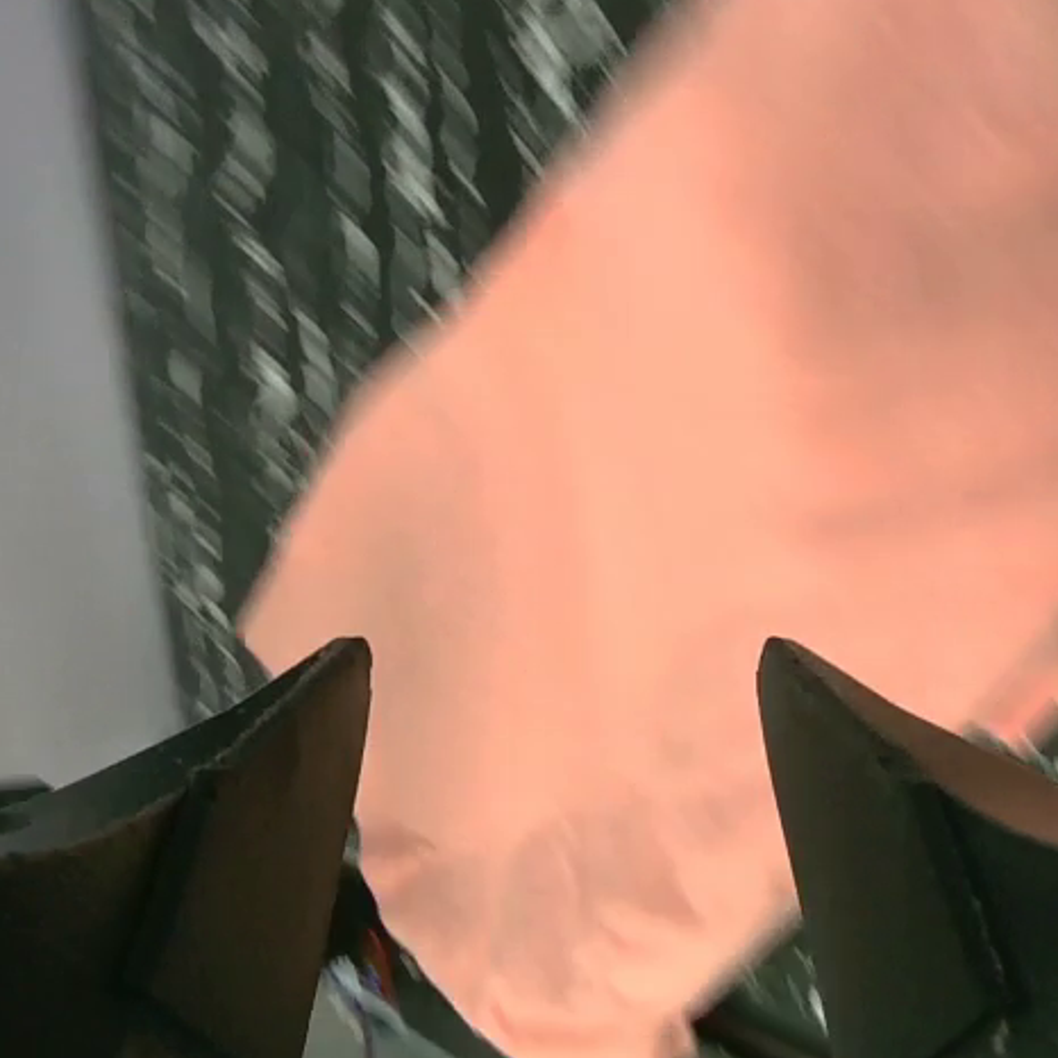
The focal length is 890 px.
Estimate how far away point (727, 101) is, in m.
0.314
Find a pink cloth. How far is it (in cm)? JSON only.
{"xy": [877, 348], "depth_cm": 30.1}
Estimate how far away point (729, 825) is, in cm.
39.3
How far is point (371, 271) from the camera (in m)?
0.467
